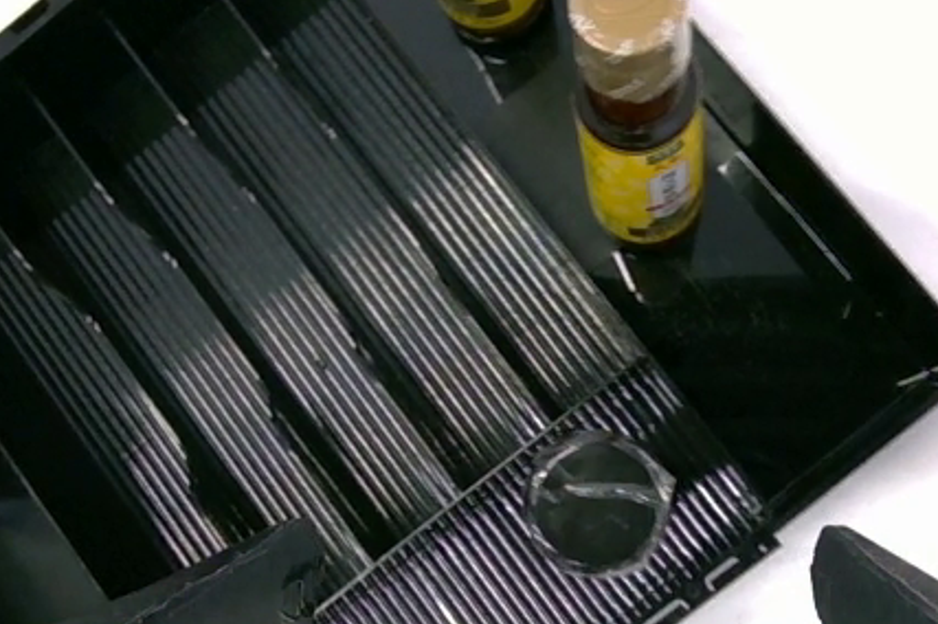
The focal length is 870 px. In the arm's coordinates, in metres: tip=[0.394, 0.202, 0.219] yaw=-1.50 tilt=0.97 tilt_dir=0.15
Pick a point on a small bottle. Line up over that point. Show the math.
Small bottle: at (631, 1)
Going straight down, the gripper lands at: (614, 533)
Error right in the picture ≈ 0.008 m
Error up in the picture ≈ 0.124 m
Picture right, in the arm's axes = (cos(yaw), sin(yaw)) = (cos(-1.50), sin(-1.50)) = (0.071, -0.997)
Picture up, in the arm's axes = (-sin(yaw), cos(yaw)) = (0.997, 0.071)
Move = error right × picture right + error up × picture up = 0.008 × (0.071, -0.997) + 0.124 × (0.997, 0.071) = (0.124, 0.001) m
New position = tip + move = (0.394, 0.202) + (0.124, 0.001) = (0.518, 0.203) m
Distance to move = √(0.124² + 0.001²) = 0.124 m
Lined up to begin with (within 0.02 m)? 0.124 ≥ 0.02, so no
